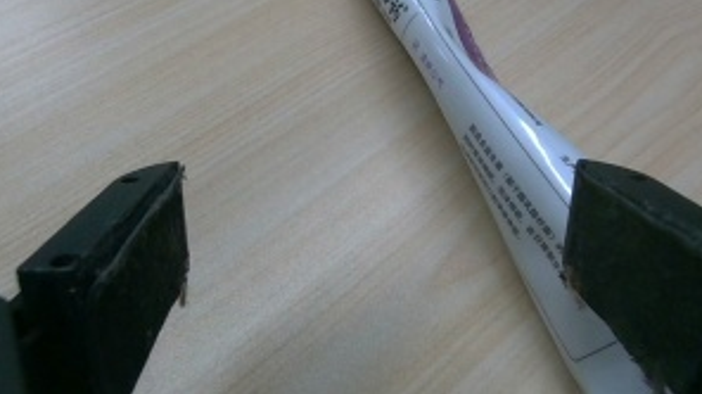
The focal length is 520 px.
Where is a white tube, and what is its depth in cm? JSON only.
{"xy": [520, 157], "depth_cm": 13.2}
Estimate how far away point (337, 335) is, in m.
0.134
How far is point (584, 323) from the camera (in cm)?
11.0
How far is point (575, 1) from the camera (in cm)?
21.7
